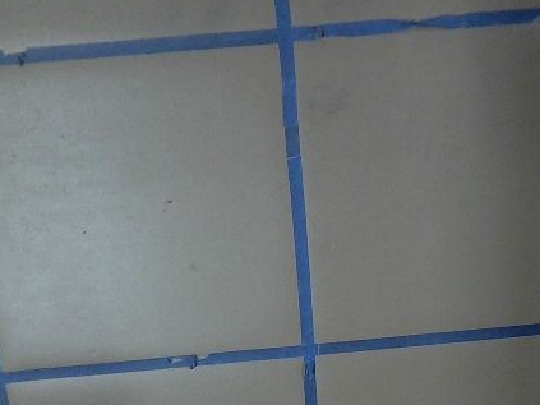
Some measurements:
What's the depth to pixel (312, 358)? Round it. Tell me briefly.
Pixel (312, 358) appears at a camera distance of 0.47 meters.
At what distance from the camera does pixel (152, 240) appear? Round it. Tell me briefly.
From where the picture was taken, pixel (152, 240) is about 0.44 meters away.
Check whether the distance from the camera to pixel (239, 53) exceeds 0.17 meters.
yes
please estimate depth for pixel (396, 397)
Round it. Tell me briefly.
The camera is separated from pixel (396, 397) by 0.48 meters.
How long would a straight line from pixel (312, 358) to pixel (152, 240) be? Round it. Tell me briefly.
Pixel (152, 240) lies at a distance from pixel (312, 358) of about 0.16 meters.
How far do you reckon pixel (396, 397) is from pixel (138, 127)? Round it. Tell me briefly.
The real-world distance between pixel (396, 397) and pixel (138, 127) is approximately 0.29 meters.
